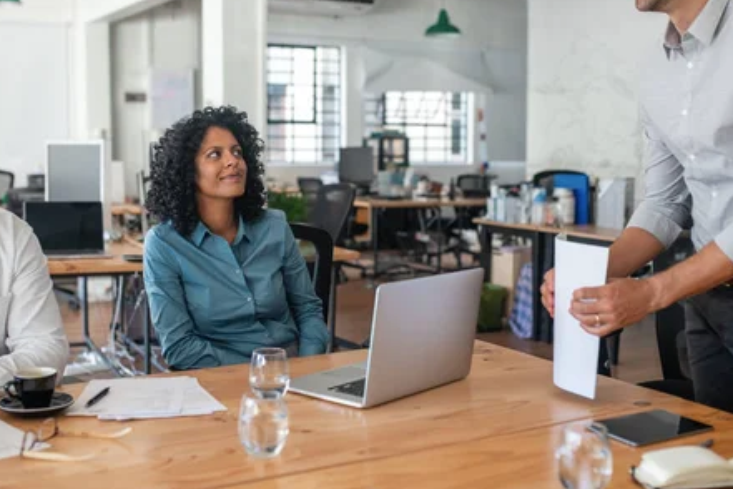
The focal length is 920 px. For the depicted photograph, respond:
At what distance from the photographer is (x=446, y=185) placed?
11887 mm

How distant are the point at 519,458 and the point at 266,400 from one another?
442mm

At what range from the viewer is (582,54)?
948 centimetres

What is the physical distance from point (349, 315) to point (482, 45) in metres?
5.97

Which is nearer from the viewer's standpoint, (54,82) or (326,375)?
(326,375)

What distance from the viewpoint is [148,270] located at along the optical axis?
104 inches

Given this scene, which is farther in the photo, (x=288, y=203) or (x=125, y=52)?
(x=125, y=52)

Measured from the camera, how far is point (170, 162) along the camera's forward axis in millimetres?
2918

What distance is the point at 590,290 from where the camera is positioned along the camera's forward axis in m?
1.80

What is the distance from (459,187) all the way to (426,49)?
221 centimetres

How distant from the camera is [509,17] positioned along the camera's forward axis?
474 inches

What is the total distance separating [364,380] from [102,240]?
2.82 m

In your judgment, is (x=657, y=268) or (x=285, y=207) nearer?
(x=657, y=268)

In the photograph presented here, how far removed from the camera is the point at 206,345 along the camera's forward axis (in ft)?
8.47

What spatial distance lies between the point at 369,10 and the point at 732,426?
9822 mm

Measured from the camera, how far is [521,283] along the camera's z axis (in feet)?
21.4

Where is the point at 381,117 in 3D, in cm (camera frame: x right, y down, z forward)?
(19, -164, 1185)

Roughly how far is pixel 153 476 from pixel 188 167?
1.56 metres

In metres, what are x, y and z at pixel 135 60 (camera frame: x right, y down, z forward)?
(-2.57, -2.05, 10.23)

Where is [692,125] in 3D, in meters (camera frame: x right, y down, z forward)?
(0.73, -0.27, 2.06)

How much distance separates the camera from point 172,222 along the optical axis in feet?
9.06

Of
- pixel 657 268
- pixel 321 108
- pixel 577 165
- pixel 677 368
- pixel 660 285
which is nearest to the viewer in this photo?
pixel 660 285

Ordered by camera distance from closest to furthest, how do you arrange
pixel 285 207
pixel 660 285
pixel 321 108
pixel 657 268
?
pixel 660 285
pixel 657 268
pixel 285 207
pixel 321 108
